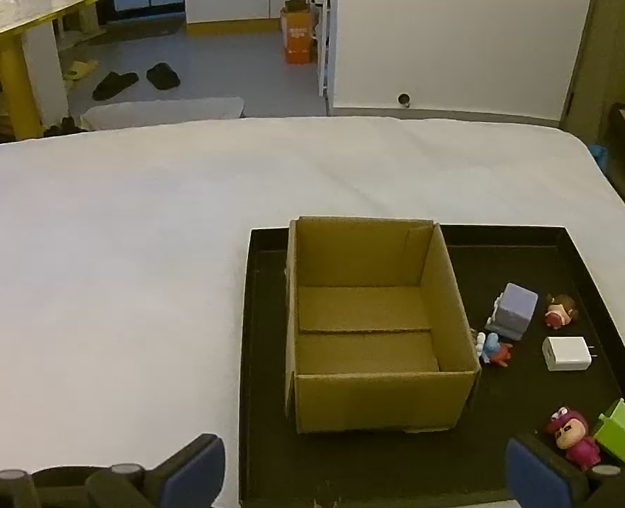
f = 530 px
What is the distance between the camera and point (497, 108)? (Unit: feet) ~6 ft
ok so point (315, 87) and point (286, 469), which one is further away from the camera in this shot Point (315, 87)
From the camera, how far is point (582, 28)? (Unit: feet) ~5 ft
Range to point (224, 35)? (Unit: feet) ~9 ft
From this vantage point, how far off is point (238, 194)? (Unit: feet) ~2 ft
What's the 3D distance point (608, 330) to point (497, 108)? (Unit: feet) ~5 ft
